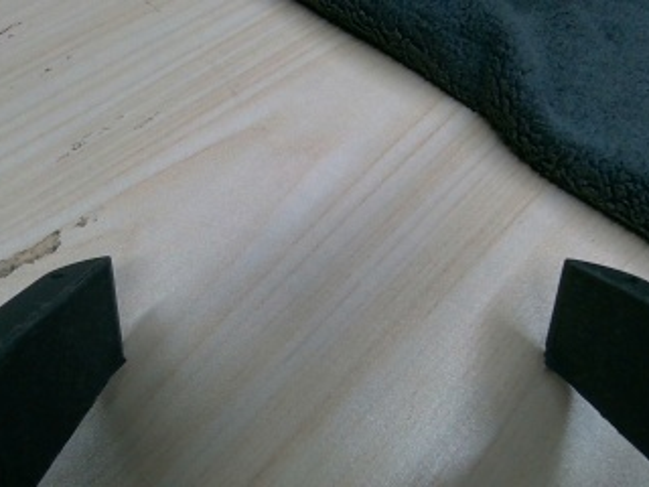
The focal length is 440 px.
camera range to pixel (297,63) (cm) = 13.7
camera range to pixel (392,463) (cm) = 8.8
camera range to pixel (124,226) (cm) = 10.8
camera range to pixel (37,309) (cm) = 6.1
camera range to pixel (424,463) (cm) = 8.8
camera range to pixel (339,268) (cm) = 10.6
